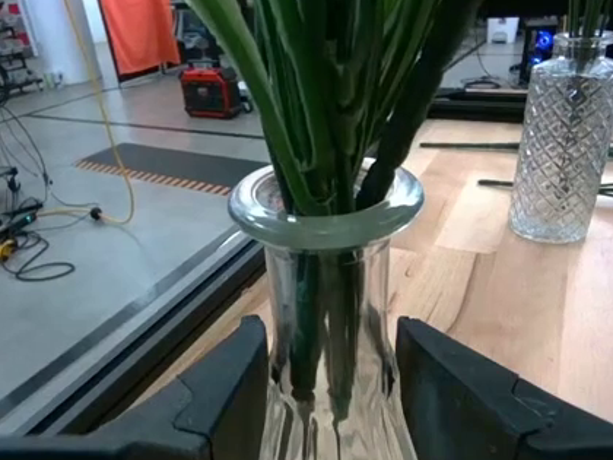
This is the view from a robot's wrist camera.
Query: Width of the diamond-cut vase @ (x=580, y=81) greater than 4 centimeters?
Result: Yep
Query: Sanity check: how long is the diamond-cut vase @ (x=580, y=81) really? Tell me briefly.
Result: Around 13.0 centimeters, longest side.
